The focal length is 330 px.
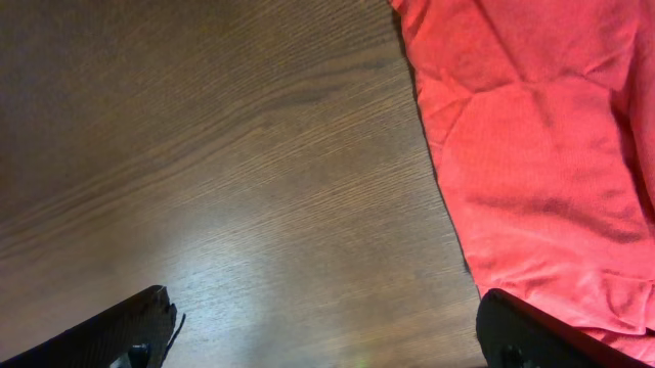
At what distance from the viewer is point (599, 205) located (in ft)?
0.777

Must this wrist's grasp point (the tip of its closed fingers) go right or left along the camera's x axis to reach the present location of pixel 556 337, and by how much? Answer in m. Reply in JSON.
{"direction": "right", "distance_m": 0.046}

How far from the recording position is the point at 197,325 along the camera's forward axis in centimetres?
37.7

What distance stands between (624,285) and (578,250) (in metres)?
0.049

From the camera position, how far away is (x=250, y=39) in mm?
232

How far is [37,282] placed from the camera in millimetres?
390

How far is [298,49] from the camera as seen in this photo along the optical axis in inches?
9.06

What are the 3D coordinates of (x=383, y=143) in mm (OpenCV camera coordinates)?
(44, -30, 249)

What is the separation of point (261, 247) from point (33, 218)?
0.250 meters

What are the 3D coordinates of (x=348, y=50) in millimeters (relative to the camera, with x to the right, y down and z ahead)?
(16, -90, 225)

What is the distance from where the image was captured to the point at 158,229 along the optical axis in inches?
12.71

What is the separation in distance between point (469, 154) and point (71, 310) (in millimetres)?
480

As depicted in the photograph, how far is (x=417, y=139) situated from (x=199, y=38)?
0.174 metres

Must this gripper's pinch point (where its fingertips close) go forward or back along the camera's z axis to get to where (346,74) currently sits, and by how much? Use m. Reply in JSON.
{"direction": "forward", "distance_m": 0.137}

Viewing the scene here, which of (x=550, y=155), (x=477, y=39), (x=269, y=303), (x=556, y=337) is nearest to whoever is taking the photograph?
(x=556, y=337)

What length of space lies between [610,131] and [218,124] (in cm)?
27.6

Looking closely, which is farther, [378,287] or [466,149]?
[378,287]

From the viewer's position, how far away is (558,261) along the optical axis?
0.266m

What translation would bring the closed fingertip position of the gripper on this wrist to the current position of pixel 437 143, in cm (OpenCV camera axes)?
(8.2, -6.3, 14.6)

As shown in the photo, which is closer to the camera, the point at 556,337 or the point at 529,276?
the point at 556,337

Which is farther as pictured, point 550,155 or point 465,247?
point 465,247

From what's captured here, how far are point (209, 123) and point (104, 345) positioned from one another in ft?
0.720

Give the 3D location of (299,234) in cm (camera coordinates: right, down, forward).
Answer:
(-2.3, 4.6, 29.8)

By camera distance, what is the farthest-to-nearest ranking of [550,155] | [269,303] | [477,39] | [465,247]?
1. [269,303]
2. [465,247]
3. [550,155]
4. [477,39]

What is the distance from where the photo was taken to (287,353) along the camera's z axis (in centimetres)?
37.3

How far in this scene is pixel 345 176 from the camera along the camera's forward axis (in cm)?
26.6

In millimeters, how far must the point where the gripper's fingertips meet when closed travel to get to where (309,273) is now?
228
